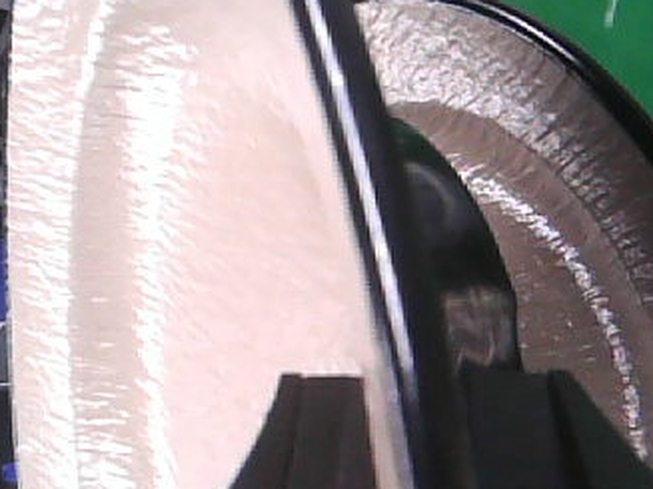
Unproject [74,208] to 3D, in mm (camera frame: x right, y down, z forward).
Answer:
(-59, -9, 240)

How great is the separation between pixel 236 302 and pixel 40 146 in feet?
0.241

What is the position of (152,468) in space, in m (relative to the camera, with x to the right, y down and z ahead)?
(-0.039, 0.050, 0.233)

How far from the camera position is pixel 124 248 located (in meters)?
0.233

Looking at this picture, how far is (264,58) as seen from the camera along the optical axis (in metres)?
0.157

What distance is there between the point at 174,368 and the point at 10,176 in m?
0.066

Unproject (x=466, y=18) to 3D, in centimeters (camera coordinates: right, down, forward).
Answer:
(2.9, -4.8, 20.5)

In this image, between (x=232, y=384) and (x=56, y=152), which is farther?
(x=56, y=152)

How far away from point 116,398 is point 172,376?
23 mm

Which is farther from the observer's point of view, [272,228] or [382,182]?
[272,228]

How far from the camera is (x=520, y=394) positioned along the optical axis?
98 mm

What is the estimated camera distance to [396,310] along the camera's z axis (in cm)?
8.8

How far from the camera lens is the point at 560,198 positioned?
0.646 feet

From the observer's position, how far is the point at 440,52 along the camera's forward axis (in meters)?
0.215

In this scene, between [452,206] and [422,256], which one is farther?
[452,206]

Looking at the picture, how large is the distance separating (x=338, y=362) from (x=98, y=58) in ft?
0.296

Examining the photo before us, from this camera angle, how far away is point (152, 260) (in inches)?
8.88

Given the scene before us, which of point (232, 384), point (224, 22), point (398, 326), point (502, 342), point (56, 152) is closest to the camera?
point (398, 326)

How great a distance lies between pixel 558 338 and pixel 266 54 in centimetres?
8.8

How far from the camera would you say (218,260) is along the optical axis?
0.201 m

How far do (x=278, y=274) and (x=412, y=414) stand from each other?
97 millimetres

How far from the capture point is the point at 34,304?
25.3 centimetres

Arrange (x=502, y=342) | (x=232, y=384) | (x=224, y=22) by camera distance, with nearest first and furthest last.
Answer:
(x=502, y=342)
(x=224, y=22)
(x=232, y=384)
